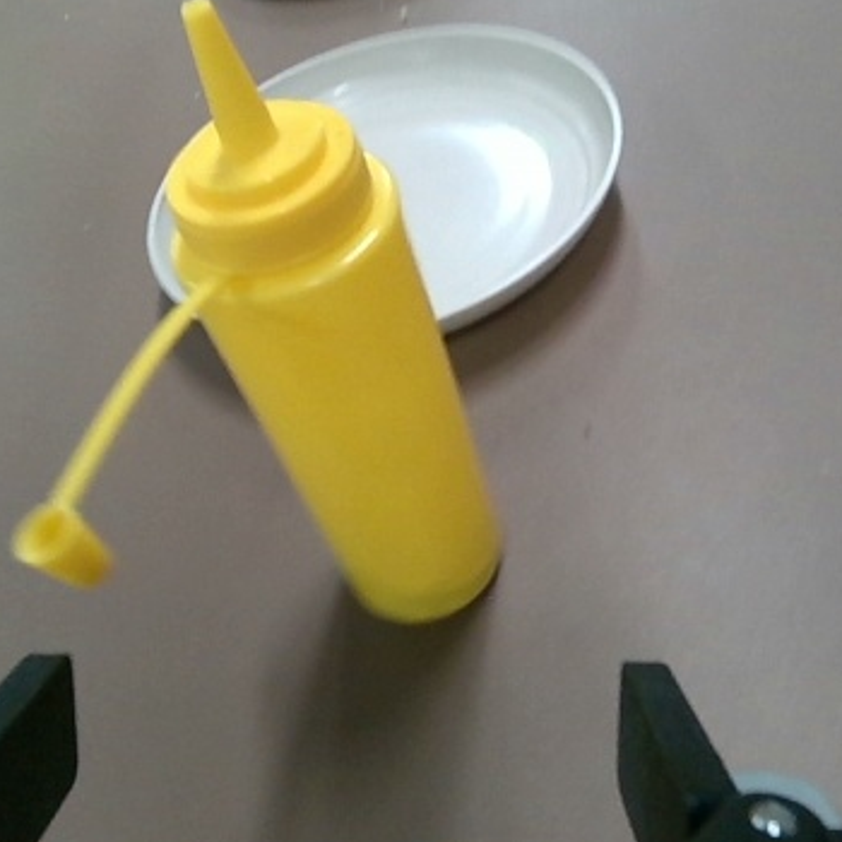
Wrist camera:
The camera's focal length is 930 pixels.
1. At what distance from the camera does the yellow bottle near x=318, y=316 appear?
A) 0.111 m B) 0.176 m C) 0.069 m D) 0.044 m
B
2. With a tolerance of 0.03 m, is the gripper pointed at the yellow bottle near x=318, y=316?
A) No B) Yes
A
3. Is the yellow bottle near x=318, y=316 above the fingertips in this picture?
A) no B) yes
B
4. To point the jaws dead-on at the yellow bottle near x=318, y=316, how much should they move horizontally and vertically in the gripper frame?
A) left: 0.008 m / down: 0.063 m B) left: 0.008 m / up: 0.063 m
B
